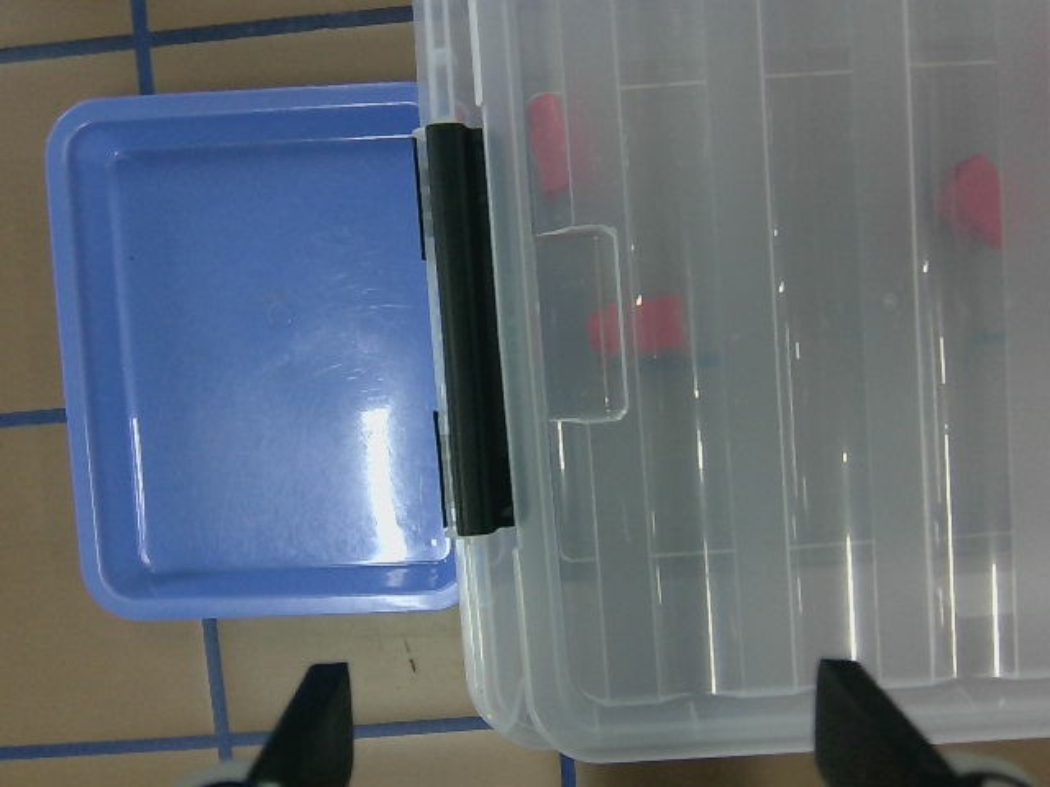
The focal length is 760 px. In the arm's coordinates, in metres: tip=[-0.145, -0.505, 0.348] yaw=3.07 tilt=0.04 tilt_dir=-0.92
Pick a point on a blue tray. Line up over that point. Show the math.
Blue tray: pixel (248, 359)
Spot straight below the gripper: (561, 443)
Gap right in the picture ≈ -0.209 m
Gap up in the picture ≈ 0.058 m
Picture right, in the arm's axes = (cos(yaw), sin(yaw)) = (cos(3.07), sin(3.07)) = (-0.997, 0.072)
Picture up, in the arm's axes = (-sin(yaw), cos(yaw)) = (-0.072, -0.997)
Move = gap right * picture right + gap up * picture up = -0.209 * (-0.997, 0.072) + 0.058 * (-0.072, -0.997) = (0.204, -0.073) m
New position = tip + move = (-0.145, -0.505) + (0.204, -0.073) = (0.059, -0.578) m
Length of the move = sqrt(0.204^2 + (-0.073)^2) = 0.217 m
Lined up to begin with (within 0.02 m)? 0.217 >= 0.02, so no
